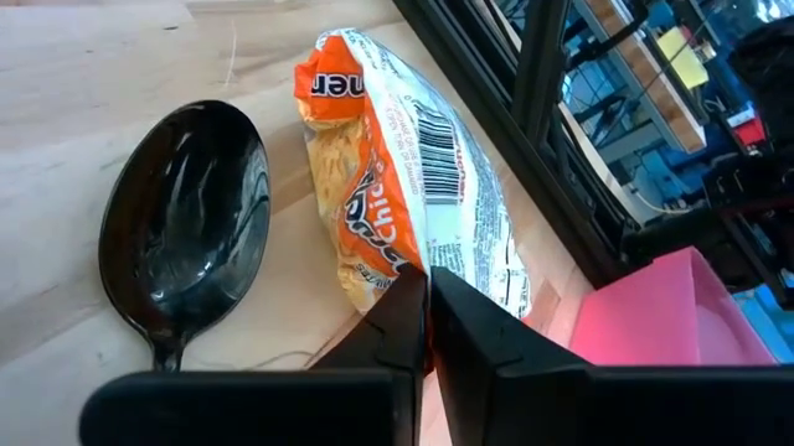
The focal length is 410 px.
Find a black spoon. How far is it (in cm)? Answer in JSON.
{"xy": [186, 236], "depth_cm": 9.8}
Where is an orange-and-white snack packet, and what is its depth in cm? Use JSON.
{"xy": [397, 186], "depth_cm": 10.8}
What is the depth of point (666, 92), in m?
1.06
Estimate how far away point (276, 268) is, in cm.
13.5
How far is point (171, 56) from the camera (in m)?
0.14
